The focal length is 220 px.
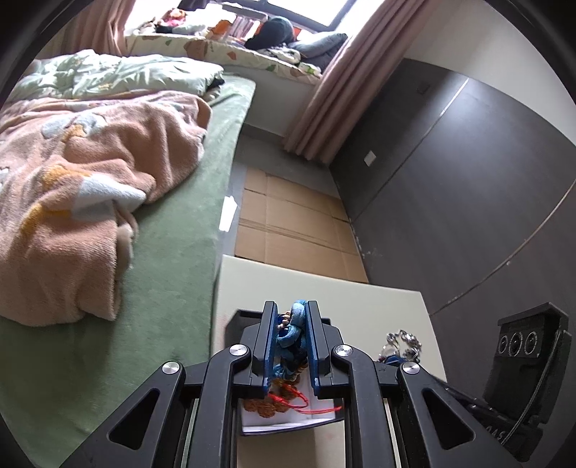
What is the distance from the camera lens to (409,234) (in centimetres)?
90.6

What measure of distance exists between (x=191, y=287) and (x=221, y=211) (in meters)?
0.157

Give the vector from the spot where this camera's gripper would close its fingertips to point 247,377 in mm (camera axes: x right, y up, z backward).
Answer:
(-14, -10, 63)

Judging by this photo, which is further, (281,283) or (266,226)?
(266,226)

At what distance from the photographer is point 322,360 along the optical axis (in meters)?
0.074

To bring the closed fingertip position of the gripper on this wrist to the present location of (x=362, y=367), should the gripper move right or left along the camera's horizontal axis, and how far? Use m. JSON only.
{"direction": "right", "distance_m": 0.026}

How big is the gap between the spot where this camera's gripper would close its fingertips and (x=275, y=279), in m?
0.176

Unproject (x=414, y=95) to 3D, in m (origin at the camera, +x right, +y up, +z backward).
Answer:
(0.748, 0.928, -0.929)

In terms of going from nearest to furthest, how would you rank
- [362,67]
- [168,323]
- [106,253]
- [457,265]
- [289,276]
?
[106,253]
[168,323]
[289,276]
[457,265]
[362,67]

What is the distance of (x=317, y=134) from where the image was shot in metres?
1.417

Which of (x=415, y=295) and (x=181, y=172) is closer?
(x=181, y=172)

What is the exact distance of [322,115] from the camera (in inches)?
50.73

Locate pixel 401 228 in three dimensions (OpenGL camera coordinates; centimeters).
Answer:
(53.4, 10.4, -96.1)

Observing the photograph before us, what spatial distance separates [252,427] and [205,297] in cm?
15.6

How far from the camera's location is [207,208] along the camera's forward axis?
1.089 ft

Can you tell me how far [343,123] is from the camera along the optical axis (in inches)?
54.35

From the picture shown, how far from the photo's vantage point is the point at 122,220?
0.664 feet

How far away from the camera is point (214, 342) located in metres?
0.217

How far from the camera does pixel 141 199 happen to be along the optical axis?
0.233 m

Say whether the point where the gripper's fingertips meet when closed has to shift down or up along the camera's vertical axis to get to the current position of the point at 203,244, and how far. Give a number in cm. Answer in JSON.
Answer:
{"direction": "up", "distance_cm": 4.2}

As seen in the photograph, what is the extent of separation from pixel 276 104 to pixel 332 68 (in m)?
0.492

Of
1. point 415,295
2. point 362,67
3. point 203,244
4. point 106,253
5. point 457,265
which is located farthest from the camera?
point 362,67

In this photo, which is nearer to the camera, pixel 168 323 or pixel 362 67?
pixel 168 323

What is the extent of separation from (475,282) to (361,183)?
94.0cm

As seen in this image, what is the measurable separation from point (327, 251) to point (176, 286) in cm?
92.3

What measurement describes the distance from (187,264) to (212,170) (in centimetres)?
22.7

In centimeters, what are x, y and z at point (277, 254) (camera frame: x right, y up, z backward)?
(-5.1, -1.8, -95.0)
